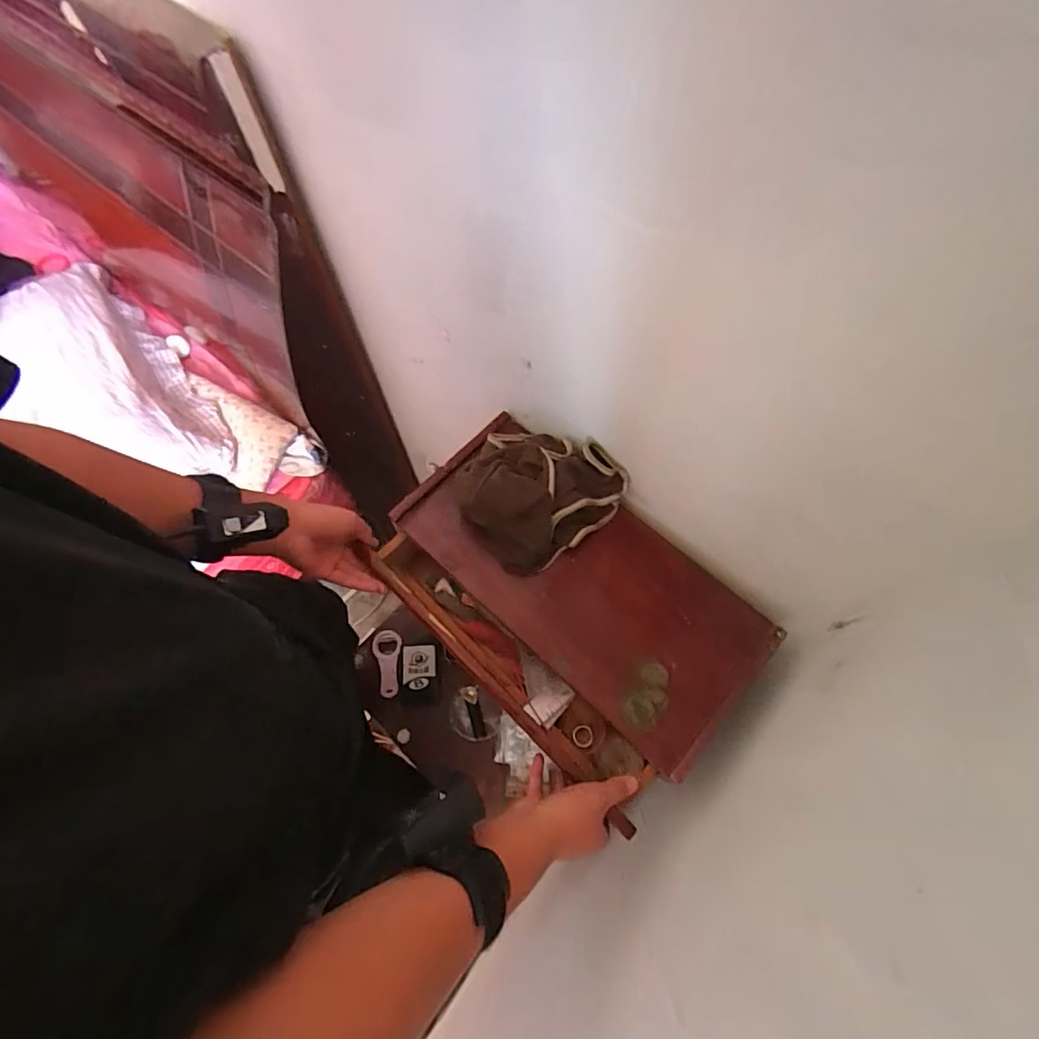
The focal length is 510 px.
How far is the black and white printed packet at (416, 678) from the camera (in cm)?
78.6
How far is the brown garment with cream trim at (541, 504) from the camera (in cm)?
58.1
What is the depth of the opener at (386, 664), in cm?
80.4
